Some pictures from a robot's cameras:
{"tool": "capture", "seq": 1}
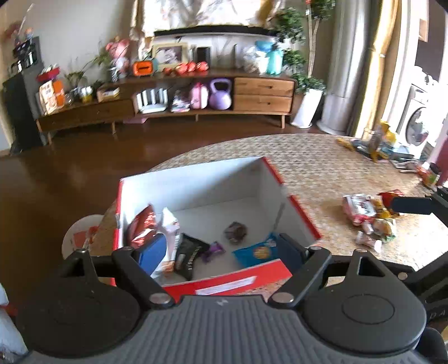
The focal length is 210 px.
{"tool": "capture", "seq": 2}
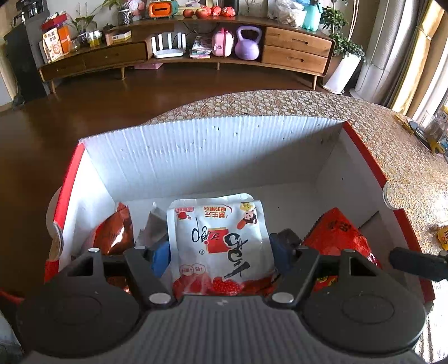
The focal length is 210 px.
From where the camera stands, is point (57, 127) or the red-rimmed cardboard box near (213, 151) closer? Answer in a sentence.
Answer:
The red-rimmed cardboard box near (213, 151) sits closer.
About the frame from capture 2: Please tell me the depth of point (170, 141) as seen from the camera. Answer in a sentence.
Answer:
I'd estimate 18.9cm.
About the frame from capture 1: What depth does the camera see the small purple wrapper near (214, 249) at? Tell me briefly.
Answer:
Maybe 36.4cm.
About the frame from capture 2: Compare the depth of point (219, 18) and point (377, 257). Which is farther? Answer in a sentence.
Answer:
Point (219, 18), it's more distant.
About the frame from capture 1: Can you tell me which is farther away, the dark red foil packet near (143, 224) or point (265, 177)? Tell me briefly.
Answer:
Looks like point (265, 177).
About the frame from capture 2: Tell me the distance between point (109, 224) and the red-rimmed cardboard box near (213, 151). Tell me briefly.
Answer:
Approximately 12.4cm.
